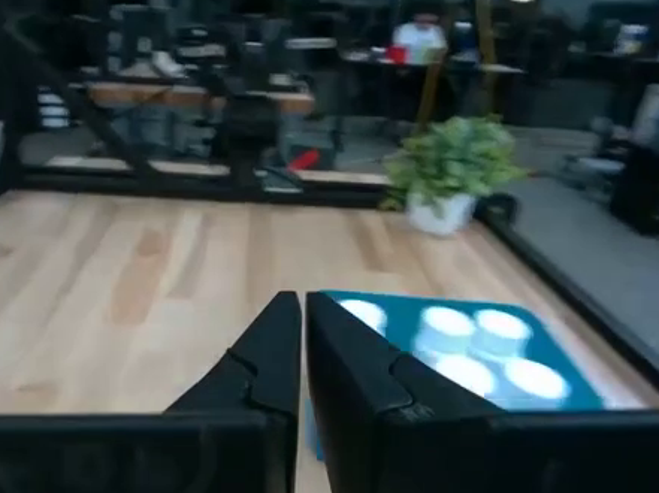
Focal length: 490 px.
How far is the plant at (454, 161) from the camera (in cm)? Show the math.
Actual span ≈ 17.1 cm
Endpoints: (390, 188), (513, 138)
Span in pixels = √((513 - 390)² + (188 - 138)²) = 133 px
Distance = focal length · actual span / span in pixels = 490 · 17.1 / 133 = 63.0 cm
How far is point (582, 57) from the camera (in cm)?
415.8
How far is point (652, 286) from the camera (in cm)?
242.4
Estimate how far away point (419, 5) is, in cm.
401.2
